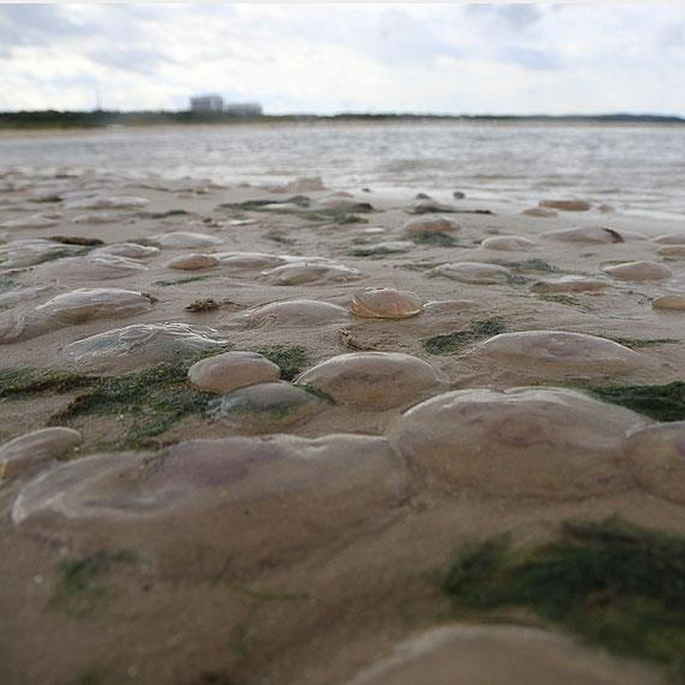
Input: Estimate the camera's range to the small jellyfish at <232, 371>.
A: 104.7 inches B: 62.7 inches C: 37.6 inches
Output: C
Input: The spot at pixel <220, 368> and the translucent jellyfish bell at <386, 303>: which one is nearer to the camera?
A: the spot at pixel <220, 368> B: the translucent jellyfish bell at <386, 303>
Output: A
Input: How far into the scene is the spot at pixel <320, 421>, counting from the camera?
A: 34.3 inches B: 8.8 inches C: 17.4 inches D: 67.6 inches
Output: A
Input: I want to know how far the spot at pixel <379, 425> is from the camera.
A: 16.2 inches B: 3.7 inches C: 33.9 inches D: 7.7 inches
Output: C
